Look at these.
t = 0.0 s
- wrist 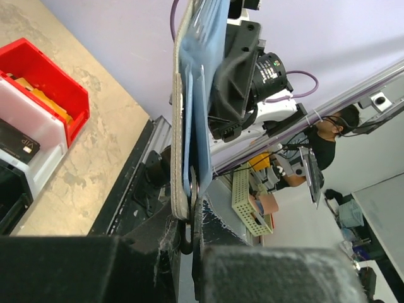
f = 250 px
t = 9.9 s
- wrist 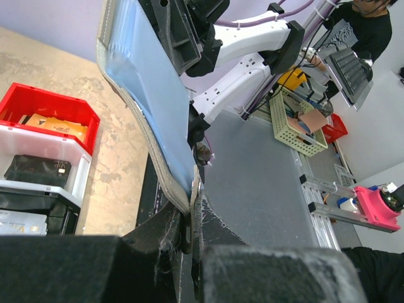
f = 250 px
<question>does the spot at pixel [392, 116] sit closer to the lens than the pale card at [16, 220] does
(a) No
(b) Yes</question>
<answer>(a)</answer>
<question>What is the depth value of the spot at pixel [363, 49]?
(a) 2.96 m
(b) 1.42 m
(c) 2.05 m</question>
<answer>(b)</answer>
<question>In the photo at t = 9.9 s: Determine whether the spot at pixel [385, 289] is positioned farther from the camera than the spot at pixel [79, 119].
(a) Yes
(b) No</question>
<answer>(a)</answer>
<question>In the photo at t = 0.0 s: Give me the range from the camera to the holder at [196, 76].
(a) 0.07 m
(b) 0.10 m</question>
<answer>(b)</answer>
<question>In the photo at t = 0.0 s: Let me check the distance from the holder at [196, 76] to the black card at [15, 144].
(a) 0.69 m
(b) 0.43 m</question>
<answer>(b)</answer>
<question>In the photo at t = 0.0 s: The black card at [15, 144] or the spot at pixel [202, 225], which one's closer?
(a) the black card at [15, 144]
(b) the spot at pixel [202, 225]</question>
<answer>(b)</answer>
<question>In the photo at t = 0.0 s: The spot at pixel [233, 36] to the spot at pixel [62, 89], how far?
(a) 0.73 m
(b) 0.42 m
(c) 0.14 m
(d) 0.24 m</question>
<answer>(b)</answer>
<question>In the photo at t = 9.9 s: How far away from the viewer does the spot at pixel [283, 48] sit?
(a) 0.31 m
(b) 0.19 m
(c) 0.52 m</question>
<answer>(c)</answer>
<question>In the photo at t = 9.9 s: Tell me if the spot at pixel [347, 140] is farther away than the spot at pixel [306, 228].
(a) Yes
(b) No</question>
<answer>(a)</answer>
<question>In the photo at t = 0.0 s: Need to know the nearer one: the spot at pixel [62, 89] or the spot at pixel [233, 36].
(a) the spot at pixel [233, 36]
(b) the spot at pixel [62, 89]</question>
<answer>(a)</answer>
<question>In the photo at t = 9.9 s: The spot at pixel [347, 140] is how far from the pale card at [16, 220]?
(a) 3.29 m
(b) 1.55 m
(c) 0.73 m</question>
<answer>(a)</answer>
